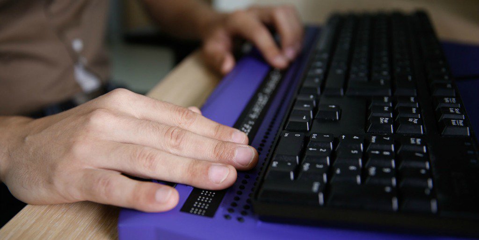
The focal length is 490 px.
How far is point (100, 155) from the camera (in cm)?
30.0
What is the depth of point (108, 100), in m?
0.330
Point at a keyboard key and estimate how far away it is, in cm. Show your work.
Location: (363, 197)
Edge pixels: (330, 195), (397, 199)
Apparent size = sqrt((397 - 330)^2 + (199 - 195)^2) = 67 px
Actual size ≈ 3.6 cm
Depth = focal length * actual size / apparent size = 490 * 3.6 / 67 = 26.3 cm
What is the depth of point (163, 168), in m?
0.298
